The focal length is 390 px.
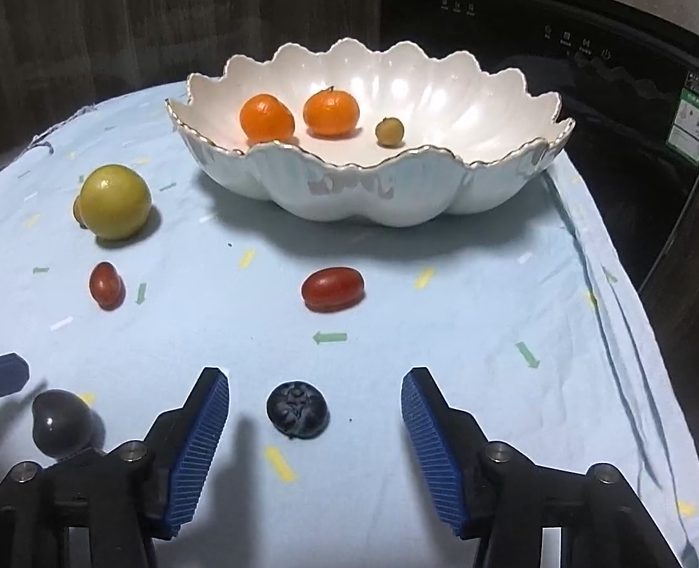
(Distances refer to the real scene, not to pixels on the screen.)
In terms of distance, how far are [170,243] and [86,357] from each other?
0.286ft

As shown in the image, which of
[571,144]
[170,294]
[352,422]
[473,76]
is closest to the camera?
[352,422]

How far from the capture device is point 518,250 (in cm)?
21.3

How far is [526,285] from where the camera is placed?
0.634ft

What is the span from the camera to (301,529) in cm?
11.0

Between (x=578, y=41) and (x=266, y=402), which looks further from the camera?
(x=578, y=41)

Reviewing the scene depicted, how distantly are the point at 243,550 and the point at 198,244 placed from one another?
0.546ft

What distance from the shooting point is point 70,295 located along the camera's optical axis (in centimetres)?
18.1

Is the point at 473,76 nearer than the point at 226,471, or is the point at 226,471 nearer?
the point at 226,471

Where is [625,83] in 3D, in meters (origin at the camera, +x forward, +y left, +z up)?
(0.295, -0.296, 0.203)

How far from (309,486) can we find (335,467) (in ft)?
0.038

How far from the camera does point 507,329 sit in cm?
17.3

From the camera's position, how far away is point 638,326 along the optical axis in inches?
6.64

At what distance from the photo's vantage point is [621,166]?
345mm

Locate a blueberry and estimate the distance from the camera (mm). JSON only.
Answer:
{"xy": [297, 411], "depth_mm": 133}

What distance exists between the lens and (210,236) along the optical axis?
221 mm

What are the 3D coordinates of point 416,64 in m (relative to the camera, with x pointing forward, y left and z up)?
(0.339, -0.070, 0.214)

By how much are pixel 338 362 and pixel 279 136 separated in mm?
184
